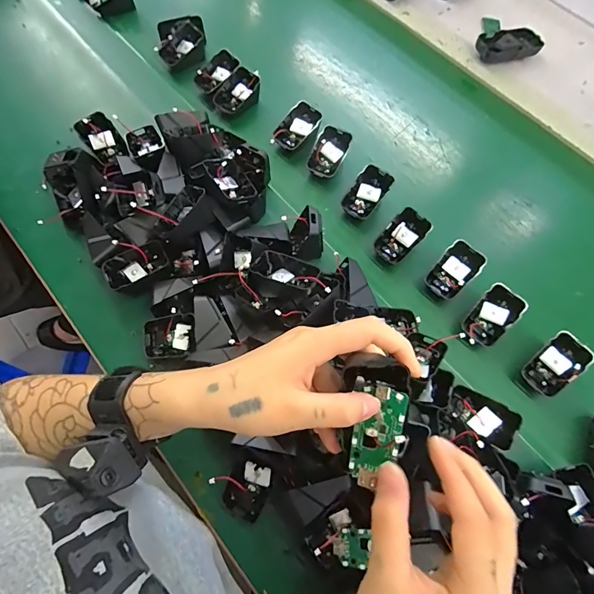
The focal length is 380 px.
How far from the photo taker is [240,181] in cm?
47.4

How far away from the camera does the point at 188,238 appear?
0.442m

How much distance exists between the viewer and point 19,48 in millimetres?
614

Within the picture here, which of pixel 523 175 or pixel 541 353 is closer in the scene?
pixel 541 353

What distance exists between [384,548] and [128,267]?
14.96 inches

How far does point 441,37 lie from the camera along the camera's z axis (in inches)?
26.93

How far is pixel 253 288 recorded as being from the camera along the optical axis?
0.424 m

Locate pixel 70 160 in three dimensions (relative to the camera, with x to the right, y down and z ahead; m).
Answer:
(-0.288, -0.173, 0.486)

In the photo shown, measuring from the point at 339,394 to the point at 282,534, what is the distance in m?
0.215

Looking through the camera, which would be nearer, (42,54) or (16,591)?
(16,591)

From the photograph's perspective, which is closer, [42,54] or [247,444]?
[247,444]

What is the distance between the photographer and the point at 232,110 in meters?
0.575

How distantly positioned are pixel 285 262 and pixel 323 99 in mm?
324

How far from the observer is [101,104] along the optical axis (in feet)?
1.909

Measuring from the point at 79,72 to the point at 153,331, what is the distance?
0.437m

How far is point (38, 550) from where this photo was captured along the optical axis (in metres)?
0.196

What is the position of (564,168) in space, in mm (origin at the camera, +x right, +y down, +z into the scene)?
(413, -199, 592)

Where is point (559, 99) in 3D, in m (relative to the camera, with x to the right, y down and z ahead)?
(0.429, -0.322, 0.626)

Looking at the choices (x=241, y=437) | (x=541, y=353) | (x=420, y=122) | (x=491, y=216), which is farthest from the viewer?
(x=491, y=216)

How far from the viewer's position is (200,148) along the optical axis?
1.614 ft

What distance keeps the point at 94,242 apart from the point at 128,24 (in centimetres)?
45.0

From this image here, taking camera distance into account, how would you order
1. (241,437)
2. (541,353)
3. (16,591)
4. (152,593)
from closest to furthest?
(16,591), (152,593), (241,437), (541,353)

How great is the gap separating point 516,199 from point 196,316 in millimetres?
558
